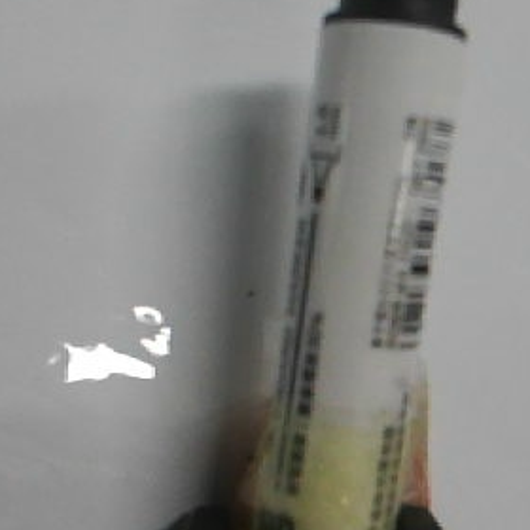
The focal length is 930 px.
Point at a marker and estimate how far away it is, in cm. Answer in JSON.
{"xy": [330, 481], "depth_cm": 9.8}
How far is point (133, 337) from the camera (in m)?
0.122
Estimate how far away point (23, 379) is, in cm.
11.7
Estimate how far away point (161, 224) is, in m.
0.121
